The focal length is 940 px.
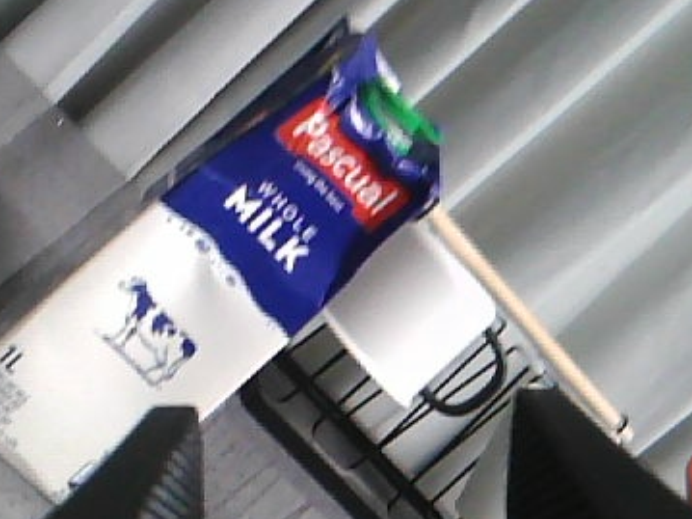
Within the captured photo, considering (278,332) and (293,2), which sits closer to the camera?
(278,332)

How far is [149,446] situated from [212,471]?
15.92 inches

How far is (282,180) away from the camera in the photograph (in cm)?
33.5

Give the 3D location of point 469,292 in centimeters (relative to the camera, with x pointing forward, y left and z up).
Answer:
(58.8, -7.7, -2.0)

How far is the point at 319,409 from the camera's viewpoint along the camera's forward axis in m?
0.720

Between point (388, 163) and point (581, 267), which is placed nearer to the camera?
point (388, 163)

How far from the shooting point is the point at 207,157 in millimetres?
335

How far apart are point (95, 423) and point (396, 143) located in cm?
14.9

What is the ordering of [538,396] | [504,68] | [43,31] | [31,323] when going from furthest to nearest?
[504,68], [43,31], [31,323], [538,396]

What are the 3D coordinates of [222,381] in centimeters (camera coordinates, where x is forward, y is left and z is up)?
(35.1, 4.5, -4.5)

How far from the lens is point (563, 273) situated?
82.2 centimetres

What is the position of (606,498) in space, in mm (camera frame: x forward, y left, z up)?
(89, -24, -22)

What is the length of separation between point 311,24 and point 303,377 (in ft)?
0.928

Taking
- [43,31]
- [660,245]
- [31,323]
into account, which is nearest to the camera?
[31,323]

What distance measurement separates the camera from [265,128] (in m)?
0.328

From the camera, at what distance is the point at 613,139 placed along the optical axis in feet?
2.652

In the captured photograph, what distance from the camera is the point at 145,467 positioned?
100 mm

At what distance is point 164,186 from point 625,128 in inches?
21.99

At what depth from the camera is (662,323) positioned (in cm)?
86.2

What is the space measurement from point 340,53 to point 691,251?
60.0 centimetres

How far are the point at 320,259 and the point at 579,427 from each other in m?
0.245

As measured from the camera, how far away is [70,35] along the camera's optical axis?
73.1 cm

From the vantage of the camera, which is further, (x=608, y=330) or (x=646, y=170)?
(x=608, y=330)
